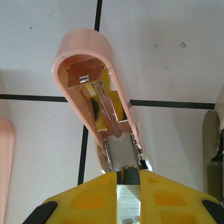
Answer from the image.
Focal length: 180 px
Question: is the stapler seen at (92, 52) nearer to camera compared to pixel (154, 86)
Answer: yes

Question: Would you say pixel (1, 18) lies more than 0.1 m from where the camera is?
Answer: yes

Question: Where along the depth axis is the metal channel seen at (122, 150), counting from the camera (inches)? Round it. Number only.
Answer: 4

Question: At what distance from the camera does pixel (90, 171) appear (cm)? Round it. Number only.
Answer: 12

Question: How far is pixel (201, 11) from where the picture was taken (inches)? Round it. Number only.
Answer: 5

